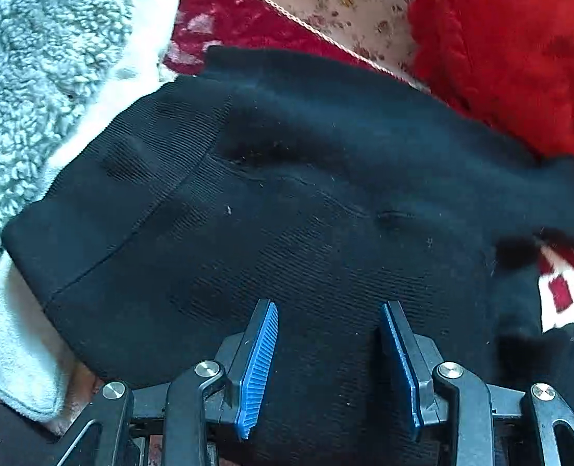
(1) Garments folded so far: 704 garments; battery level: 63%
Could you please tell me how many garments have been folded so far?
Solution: 704 garments.
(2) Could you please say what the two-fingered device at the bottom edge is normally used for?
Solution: Grasping and picking up objects.
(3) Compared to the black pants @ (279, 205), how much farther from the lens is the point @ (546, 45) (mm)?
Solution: The front-to-back separation from the black pants @ (279, 205) back to the point @ (546, 45) is 48 mm.
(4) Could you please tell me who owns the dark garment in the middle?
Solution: I can't tell who owns it from the photo.
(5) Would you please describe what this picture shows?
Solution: A robotic gripper with two blue-padded fingers is over a dark, ribbed piece of clothing, with a fluffy light blue fabric on the left and a plush red item at the top right.
